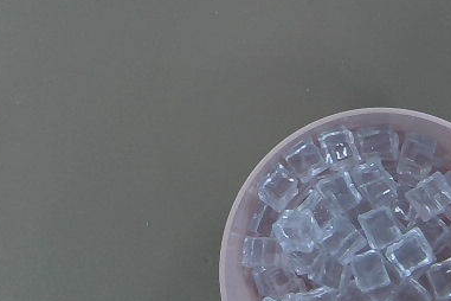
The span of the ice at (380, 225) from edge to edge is 0.9 inches.
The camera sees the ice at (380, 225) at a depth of 14.4 inches.
